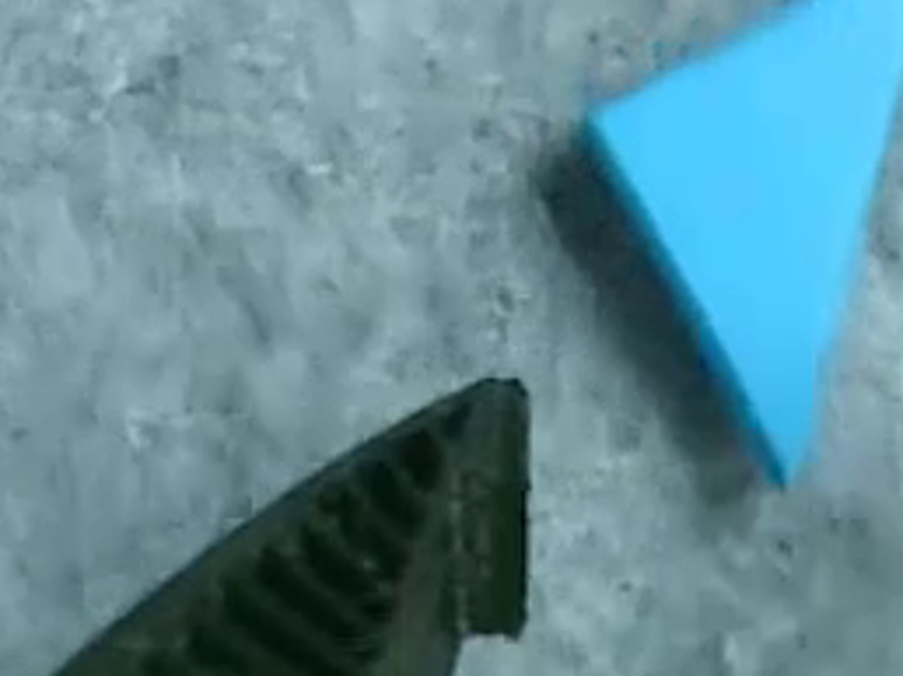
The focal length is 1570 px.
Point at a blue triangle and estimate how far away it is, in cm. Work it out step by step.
Position in the image: (740, 159)
Edges: (588, 134), (869, 208)
Span in pixels = sqrt((869 - 588)^2 + (208 - 134)^2) = 291 px
Physical span: about 2.4 cm
Depth = focal length * physical span / span in pixels = 1570 * 2.4 / 291 = 12.9 cm
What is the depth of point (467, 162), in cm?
13.6
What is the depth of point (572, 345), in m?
0.135
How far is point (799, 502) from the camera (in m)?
0.135
